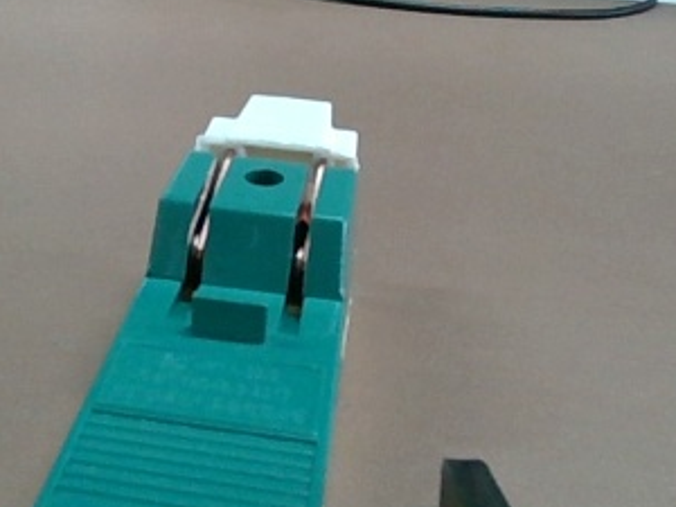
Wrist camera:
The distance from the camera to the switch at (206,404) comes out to 15.3 cm.
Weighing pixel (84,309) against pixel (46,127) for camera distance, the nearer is pixel (84,309).
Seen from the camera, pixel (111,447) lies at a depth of 14.2 cm.
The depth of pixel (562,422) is 20.6 cm.
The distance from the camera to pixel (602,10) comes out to 55.6 cm.
